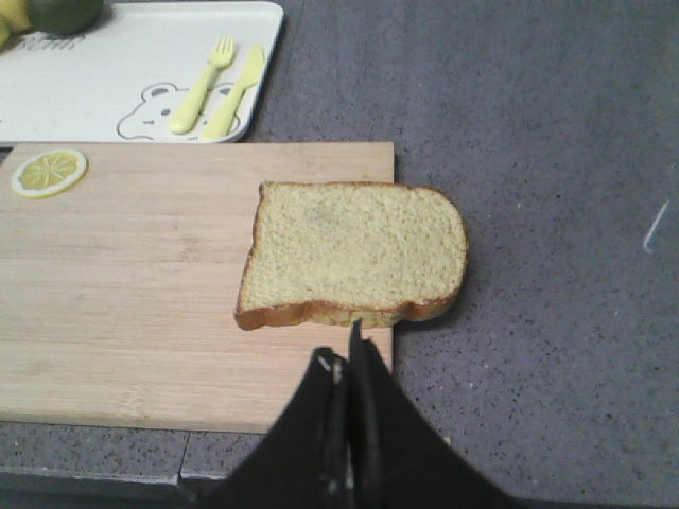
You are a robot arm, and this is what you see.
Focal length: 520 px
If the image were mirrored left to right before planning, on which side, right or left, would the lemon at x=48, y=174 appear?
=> right
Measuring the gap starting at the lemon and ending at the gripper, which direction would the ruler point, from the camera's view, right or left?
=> right
